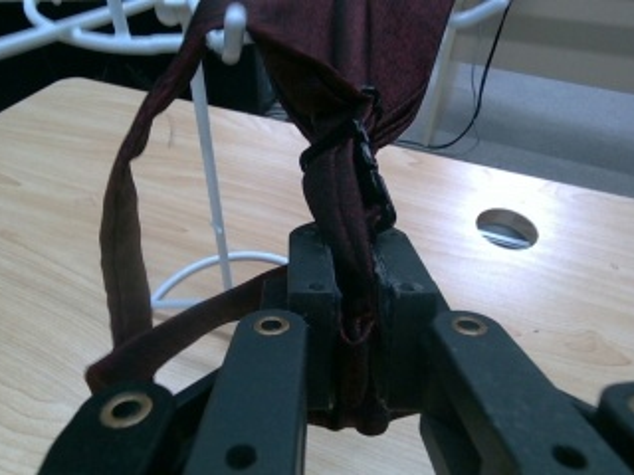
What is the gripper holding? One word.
Fabric
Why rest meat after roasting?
Resting lets the juices settle back through the meat, so less is lost when it's carved.
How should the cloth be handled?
Grip it firmly but move it slowly, so the straps don't snag on the white rack.
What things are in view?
A dark red cloth with straps and a black buckle, a white wire rack, a wooden tabletop with a round hole, a black cable and a dark gripper.
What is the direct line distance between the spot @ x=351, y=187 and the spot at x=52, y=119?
The direct distance between the spot @ x=351, y=187 and the spot at x=52, y=119 works out to 0.506 m.
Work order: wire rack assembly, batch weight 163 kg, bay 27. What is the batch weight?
163 kg
